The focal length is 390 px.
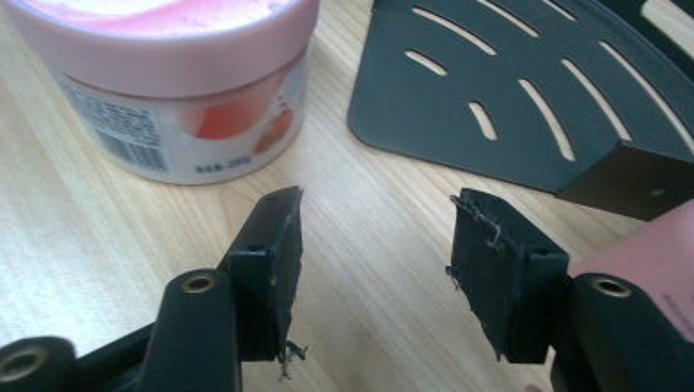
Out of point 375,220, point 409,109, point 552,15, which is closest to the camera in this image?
point 375,220

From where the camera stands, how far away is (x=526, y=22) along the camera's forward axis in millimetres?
245

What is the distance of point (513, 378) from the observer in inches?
5.30

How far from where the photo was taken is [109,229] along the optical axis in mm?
137

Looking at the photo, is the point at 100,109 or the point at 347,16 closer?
the point at 100,109

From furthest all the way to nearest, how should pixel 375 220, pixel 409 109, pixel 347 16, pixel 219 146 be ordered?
pixel 347 16 > pixel 409 109 > pixel 375 220 > pixel 219 146

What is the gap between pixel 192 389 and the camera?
49 millimetres

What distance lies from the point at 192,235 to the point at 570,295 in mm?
121

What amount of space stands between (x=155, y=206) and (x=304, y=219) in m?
0.06

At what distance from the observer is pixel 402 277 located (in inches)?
5.77

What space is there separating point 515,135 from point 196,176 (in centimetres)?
15.0

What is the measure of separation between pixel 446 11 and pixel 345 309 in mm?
192

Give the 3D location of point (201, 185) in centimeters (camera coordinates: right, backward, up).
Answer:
(-5.8, -15.2, 0.4)

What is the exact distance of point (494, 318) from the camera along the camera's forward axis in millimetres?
79

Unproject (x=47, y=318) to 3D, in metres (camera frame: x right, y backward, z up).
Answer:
(-0.095, -0.120, -0.039)

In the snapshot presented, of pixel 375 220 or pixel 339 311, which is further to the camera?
pixel 375 220

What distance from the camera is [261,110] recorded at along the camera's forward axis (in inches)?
5.10

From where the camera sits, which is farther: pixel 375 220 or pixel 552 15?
pixel 552 15

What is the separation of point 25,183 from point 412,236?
148mm

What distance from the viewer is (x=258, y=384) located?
0.12 m

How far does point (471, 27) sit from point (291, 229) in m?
0.20

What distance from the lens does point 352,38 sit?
8.35 inches

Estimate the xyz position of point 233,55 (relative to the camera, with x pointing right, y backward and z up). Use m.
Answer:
(-0.031, -0.104, 0.038)
